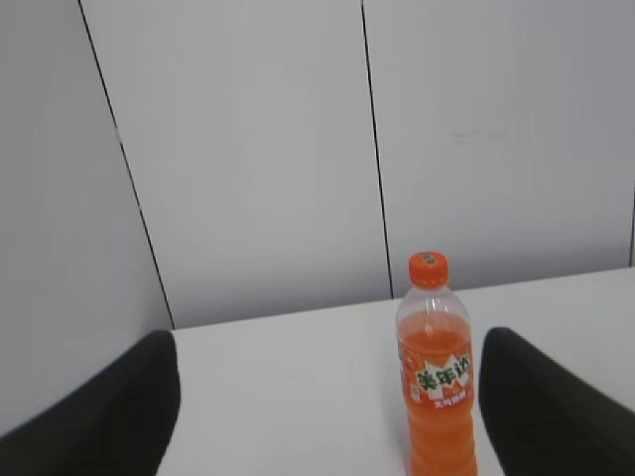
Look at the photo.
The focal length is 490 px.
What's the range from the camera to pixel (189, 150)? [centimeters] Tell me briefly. The distance from the camera to pixel (189, 150) is 76.6 cm.
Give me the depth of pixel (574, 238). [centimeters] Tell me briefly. Pixel (574, 238) sits 81.8 cm from the camera.
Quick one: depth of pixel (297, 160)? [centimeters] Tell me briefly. The camera sees pixel (297, 160) at a depth of 77.0 cm.
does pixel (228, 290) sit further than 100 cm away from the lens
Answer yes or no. No
